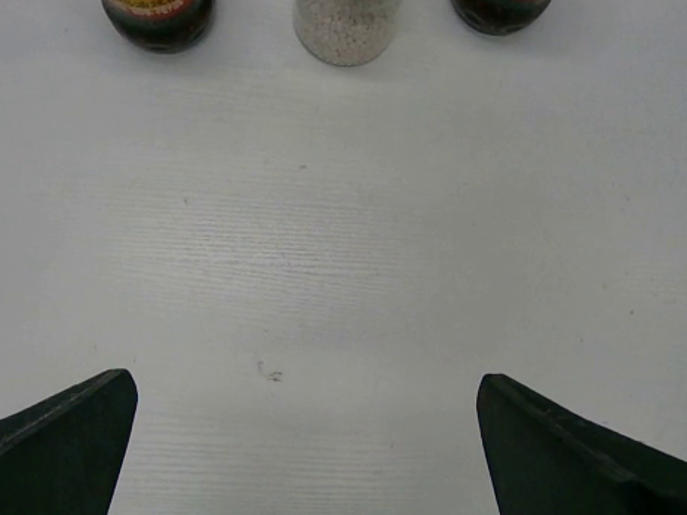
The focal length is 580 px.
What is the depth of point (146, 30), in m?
0.322
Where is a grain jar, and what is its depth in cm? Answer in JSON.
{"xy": [353, 11], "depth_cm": 29.8}
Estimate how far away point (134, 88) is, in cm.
35.0
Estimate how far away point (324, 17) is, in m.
0.312
